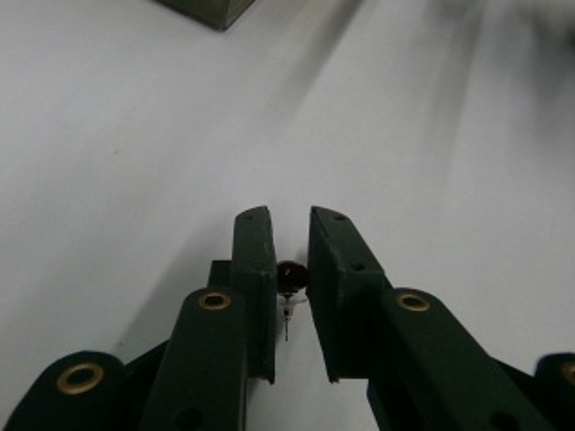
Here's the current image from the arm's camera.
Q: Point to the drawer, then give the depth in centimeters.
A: Can't see any drawer.
Q: Range to the small dark red bead, in centimeters?
A: ~10.2 centimetres.
Q: So how far is the point at <166, 300> from the point at <469, 250>, in centimeters?
A: ~11.5 centimetres.
